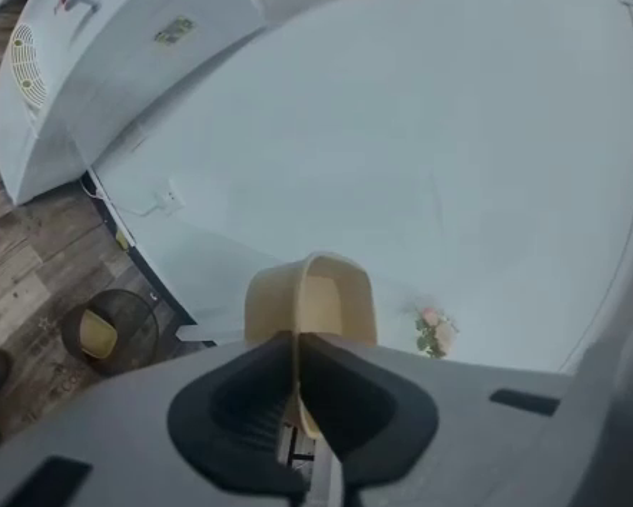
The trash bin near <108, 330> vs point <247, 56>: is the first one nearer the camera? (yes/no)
No
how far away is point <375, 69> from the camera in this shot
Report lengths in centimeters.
~35.5 centimeters
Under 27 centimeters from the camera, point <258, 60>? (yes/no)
No
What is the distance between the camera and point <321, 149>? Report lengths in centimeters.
~45.9 centimeters
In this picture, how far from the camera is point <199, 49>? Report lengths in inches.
~11.1 inches
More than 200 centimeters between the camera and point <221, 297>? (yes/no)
No
